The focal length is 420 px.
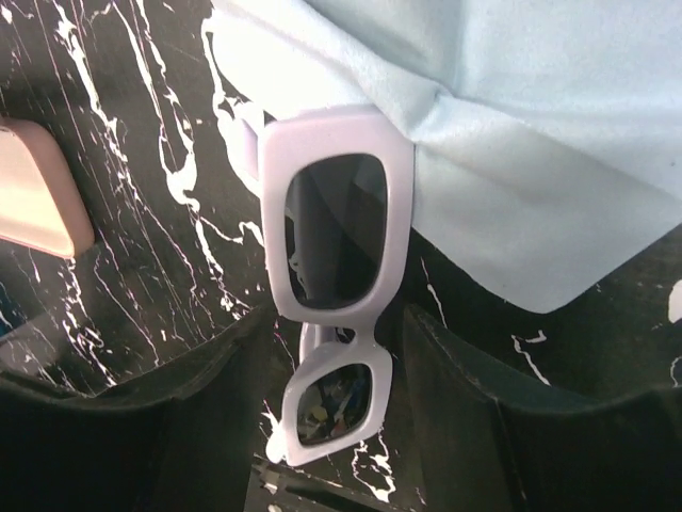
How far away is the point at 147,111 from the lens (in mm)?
162

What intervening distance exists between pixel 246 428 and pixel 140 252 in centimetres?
13.9

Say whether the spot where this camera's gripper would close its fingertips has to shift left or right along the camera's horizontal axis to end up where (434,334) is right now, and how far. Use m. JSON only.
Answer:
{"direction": "right", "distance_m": 0.026}

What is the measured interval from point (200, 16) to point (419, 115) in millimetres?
82

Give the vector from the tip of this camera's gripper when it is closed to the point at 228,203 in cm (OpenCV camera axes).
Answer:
(-4.3, -4.2, 1.7)

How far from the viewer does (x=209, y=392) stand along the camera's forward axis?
0.078 meters

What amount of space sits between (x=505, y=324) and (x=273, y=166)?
0.291ft

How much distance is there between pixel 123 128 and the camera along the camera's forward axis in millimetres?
174

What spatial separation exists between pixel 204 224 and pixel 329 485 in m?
0.167

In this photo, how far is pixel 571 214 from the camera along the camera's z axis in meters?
0.106

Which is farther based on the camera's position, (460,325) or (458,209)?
(460,325)

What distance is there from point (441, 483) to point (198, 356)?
62mm

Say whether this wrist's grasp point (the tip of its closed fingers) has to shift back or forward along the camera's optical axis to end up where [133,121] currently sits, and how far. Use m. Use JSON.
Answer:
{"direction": "forward", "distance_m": 0.019}

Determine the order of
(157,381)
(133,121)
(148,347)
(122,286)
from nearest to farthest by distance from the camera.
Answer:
(157,381) < (133,121) < (122,286) < (148,347)

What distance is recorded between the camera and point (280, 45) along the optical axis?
0.122 m

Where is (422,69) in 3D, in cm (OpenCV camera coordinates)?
(2.0, -4.8, 10.4)

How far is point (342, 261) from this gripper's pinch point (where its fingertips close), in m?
0.020

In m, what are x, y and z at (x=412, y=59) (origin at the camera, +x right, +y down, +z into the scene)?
(0.018, -0.049, 0.102)

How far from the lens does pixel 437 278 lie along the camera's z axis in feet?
0.456

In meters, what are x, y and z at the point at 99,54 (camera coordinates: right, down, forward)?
(-0.093, -0.079, 0.159)

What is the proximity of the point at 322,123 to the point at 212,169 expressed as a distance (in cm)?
7.2

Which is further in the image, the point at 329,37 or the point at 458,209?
the point at 458,209

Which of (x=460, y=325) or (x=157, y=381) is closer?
(x=157, y=381)

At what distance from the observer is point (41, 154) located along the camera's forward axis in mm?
190

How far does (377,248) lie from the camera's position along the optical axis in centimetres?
14.3

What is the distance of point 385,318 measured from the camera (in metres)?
0.158

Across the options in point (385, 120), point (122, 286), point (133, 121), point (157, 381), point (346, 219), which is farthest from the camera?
point (122, 286)
